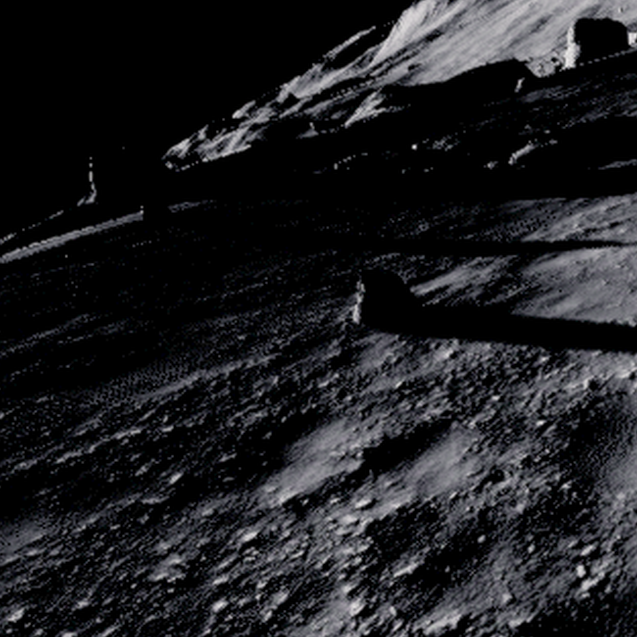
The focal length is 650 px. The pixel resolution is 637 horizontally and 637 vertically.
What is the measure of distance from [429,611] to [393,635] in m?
0.20

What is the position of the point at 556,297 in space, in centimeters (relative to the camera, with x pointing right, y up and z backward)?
(221, 18, -596)

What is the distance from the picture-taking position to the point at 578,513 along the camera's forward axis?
301cm

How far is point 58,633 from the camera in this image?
10.6 ft

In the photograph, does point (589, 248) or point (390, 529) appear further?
point (589, 248)

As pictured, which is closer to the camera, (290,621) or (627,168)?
(290,621)

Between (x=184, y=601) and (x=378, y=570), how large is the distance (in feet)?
3.35

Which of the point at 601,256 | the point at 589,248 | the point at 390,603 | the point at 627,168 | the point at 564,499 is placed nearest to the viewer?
the point at 390,603

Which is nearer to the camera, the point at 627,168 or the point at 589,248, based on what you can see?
the point at 589,248

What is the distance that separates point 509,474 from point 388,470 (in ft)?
2.46

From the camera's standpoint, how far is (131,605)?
10.9ft

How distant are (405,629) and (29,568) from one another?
94.6 inches

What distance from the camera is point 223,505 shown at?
406cm

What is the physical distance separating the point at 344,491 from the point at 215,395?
2307mm

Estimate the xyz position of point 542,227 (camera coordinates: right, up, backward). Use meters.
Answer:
(3.11, 1.22, -9.05)

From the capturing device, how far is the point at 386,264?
9.01 meters

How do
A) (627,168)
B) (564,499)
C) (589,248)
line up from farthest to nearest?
1. (627,168)
2. (589,248)
3. (564,499)

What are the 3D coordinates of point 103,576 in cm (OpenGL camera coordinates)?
(-120, -146, -360)

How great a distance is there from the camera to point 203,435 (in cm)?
509

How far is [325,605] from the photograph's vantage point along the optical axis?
2.93 m

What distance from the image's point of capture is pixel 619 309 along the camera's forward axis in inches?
208

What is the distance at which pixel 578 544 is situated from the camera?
2.81 metres

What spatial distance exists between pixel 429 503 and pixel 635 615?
4.20ft
